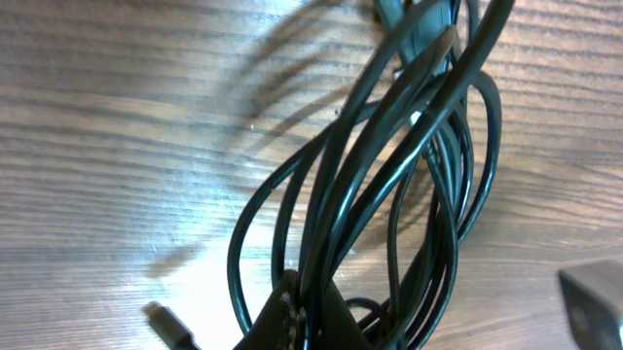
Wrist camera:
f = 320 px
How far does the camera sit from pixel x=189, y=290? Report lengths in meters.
0.176 m, roughly.
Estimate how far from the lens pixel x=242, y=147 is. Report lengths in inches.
That's 5.6 in.
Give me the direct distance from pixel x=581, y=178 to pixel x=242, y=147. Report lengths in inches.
My estimate is 9.3 in.
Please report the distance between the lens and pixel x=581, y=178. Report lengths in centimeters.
It's roughly 22.2 cm from the lens.
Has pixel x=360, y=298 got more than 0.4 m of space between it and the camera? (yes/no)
no
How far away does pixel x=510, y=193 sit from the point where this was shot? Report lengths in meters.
It's about 0.209 m away.
